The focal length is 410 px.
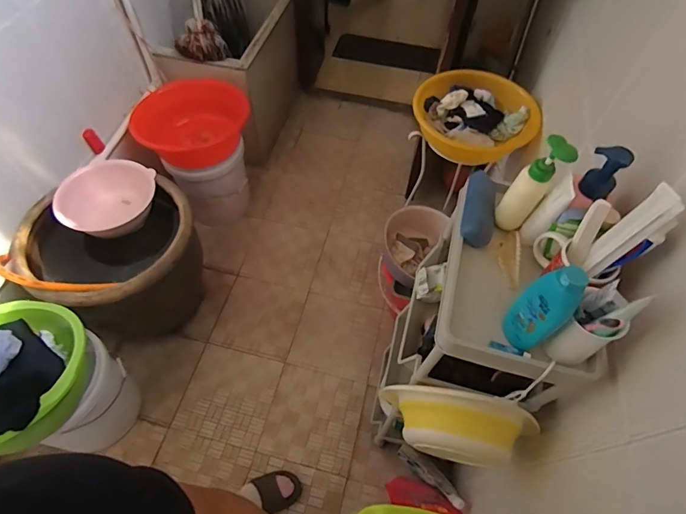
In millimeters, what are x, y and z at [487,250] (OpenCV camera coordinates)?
(263, -13, 751)

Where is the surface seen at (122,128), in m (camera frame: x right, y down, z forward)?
(-0.900, -0.524, 1.657)

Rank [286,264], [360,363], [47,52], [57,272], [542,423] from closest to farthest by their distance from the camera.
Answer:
[542,423]
[47,52]
[57,272]
[360,363]
[286,264]

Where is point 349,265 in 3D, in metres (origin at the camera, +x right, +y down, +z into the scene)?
(0.034, 0.040, 2.057)

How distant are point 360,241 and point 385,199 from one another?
1.159 feet

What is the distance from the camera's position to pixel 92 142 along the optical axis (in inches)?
62.99

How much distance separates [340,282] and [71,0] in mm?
1428

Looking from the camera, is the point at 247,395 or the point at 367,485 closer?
the point at 367,485

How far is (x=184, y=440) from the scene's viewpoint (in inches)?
54.21

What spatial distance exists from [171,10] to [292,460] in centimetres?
185.5

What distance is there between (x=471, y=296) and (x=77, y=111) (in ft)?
5.039

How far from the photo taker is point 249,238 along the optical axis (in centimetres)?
201.1

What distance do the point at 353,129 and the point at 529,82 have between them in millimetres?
1178

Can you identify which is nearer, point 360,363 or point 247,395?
point 247,395

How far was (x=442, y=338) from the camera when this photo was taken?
26.55 inches

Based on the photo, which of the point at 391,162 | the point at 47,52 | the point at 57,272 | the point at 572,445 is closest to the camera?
the point at 572,445

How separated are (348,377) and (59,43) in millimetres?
1515

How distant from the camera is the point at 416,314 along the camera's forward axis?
3.342ft

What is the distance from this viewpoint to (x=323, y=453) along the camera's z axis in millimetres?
1441

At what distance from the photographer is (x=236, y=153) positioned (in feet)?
5.777

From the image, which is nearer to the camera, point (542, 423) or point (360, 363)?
point (542, 423)

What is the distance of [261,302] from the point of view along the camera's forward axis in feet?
5.923

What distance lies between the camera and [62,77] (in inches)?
52.56
